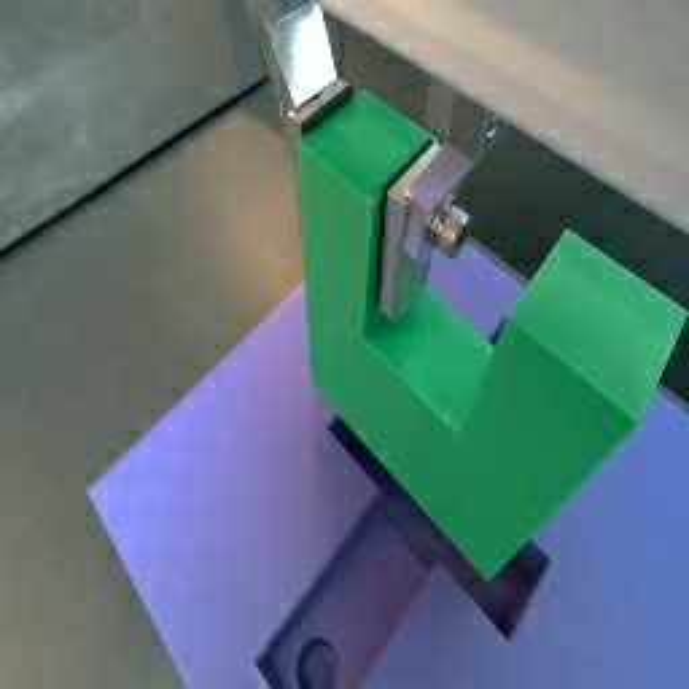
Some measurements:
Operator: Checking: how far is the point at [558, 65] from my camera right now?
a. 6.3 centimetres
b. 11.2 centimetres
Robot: a
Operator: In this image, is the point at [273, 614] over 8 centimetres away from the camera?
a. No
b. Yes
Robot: b
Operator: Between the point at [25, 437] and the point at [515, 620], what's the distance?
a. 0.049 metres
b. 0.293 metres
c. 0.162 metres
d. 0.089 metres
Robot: b
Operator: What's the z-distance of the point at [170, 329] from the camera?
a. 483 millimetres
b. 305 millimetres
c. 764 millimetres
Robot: b
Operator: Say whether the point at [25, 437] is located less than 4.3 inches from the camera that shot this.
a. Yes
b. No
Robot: b
